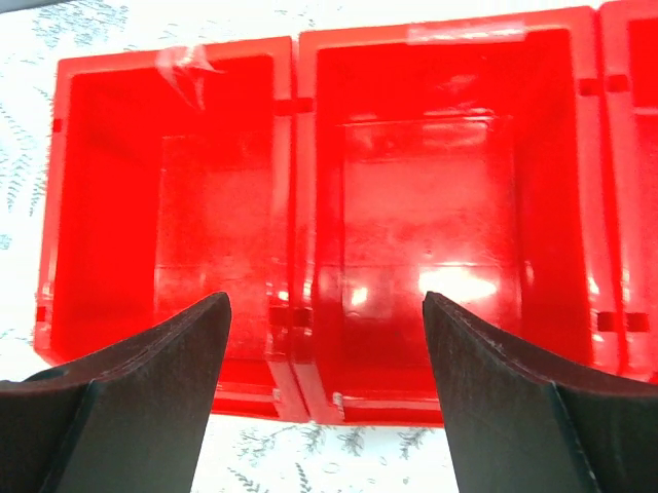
Along the viewing direction, how far away is the red tray at [168, 207]?
A) 1 inch
B) 10 inches
C) 2 inches
D) 5 inches
=> B)
does the gripper need to shift left to line up with the red tray at [168, 207]
A) Yes
B) No
=> A)
